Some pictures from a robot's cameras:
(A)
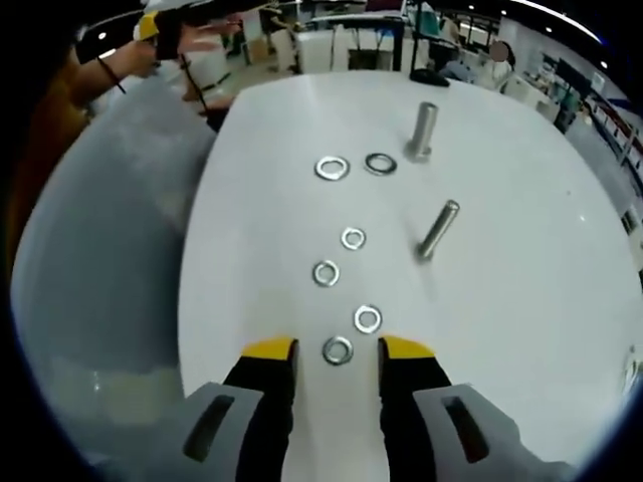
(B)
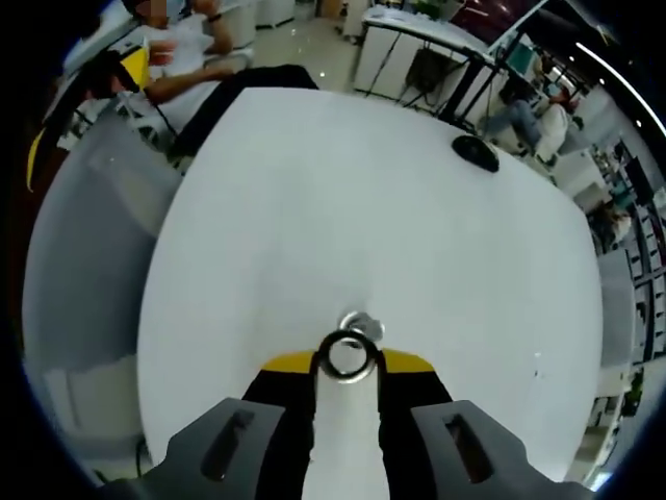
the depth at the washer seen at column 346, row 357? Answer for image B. Roughly 20.4 cm.
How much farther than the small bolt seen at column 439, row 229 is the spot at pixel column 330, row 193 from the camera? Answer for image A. It's 7.2 cm farther away.
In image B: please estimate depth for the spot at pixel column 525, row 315 The spot at pixel column 525, row 315 sits about 25.1 cm away.
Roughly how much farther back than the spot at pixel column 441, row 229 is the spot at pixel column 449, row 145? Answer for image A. 11.0 cm.
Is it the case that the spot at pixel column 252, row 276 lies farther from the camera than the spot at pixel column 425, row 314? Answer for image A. Yep
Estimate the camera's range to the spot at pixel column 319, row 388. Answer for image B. Depth: 19.0 cm.
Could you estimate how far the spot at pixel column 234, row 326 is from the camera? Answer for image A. Close to 13.4 cm.
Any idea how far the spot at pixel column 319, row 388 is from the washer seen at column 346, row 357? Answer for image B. 4.1 cm
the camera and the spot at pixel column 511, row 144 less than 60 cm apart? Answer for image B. Nope
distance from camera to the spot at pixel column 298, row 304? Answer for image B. Approximately 21.5 cm.
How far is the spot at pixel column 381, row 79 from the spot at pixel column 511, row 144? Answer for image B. I get 132.0 cm.
